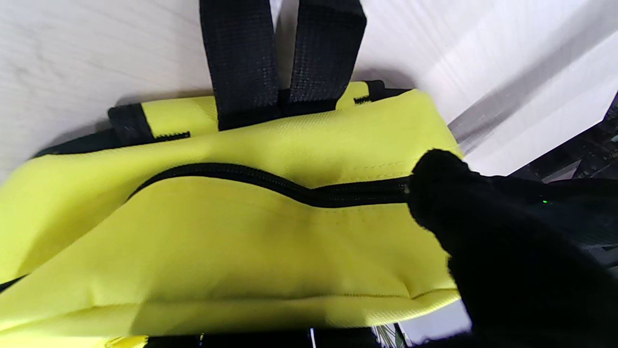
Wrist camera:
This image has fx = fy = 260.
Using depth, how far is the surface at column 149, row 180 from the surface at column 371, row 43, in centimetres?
11.4
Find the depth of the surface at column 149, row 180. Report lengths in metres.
0.089
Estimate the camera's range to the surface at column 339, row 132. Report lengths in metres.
0.113
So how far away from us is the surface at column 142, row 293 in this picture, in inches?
2.7
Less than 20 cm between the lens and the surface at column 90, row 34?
yes
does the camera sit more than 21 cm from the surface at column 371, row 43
no
